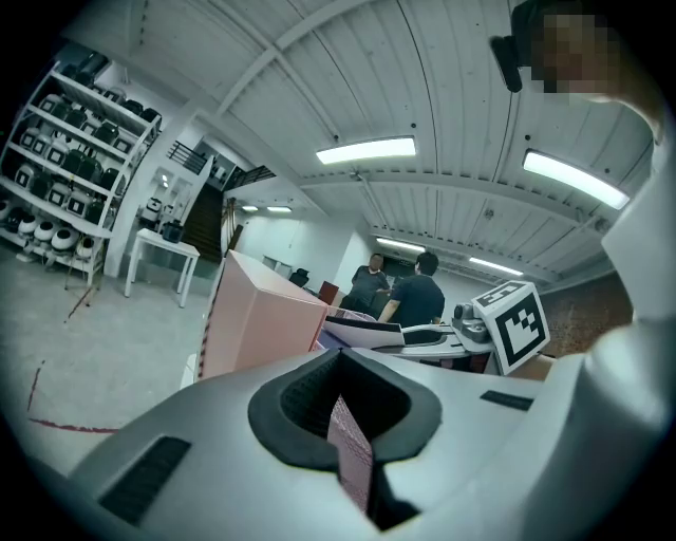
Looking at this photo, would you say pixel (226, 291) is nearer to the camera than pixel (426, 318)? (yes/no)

Yes

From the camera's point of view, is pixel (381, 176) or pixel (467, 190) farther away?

pixel (381, 176)

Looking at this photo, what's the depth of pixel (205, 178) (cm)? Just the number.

301

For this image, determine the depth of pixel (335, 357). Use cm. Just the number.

9

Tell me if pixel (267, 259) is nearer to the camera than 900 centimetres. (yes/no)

Yes

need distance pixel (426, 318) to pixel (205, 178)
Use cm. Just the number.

529

